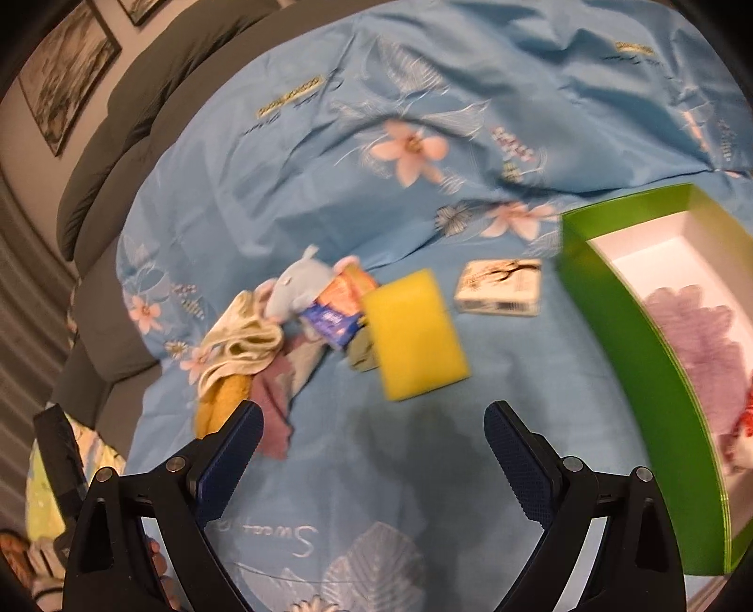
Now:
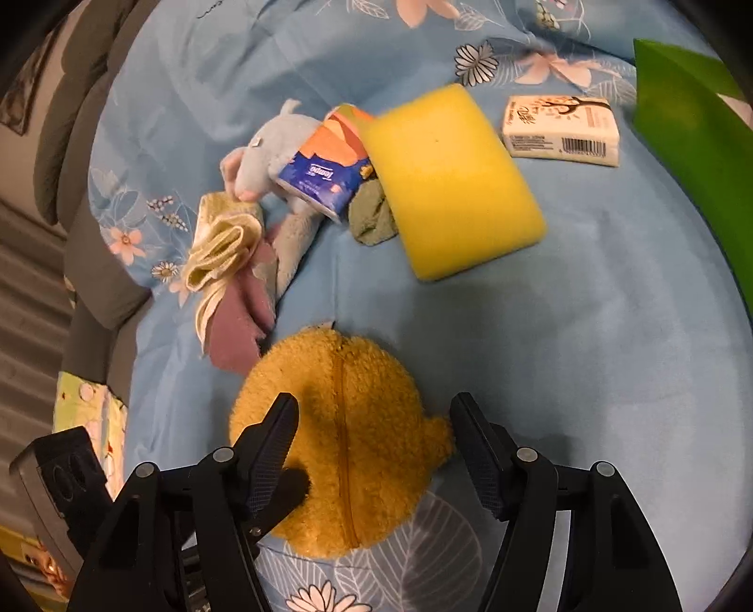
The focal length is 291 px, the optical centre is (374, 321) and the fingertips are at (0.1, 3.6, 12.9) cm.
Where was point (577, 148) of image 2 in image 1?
[506, 307]
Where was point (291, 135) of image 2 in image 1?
[311, 279]
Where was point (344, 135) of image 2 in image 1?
[349, 291]
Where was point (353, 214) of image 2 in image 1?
[351, 350]
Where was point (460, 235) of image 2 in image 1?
[415, 376]
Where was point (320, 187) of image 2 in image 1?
[330, 329]
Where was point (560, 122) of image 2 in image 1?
[496, 288]
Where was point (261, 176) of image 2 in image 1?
[286, 308]
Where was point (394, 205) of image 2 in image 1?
[377, 353]
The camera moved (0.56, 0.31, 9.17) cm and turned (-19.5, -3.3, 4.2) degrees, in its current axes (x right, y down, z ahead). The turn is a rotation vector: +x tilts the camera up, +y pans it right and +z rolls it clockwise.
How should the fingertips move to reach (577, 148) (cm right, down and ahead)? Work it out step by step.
Same point in image 1: (506, 307)
Lens distortion: too large to triangulate
Depth by eye ≈ 11.3 cm
Right of the camera ≈ 11.5 cm
Down from the camera ≈ -9.9 cm
Offset = (right, down, depth) − fingertips = (11.5, -9.9, 11.3) − (0.1, 3.6, 12.9) = (11.4, -13.5, -1.6) cm
Between the fingers? no
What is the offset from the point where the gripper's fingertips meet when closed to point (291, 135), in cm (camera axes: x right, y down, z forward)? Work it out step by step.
Same point in image 1: (311, 279)
Lens distortion: too large to triangulate
Depth by eye ≈ 18.0 cm
Right of the camera ≈ -6.3 cm
Down from the camera ≈ -14.1 cm
Offset = (right, down, depth) − fingertips = (-6.3, -14.1, 18.0) − (0.1, 3.6, 12.9) = (-6.4, -17.7, 5.1) cm
Between the fingers? no
